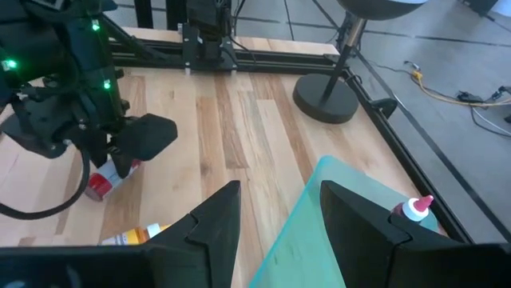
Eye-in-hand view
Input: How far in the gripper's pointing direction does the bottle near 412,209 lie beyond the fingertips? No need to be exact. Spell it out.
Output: Seven inches.
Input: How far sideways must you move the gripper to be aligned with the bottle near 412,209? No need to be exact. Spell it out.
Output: Eight inches to the right.
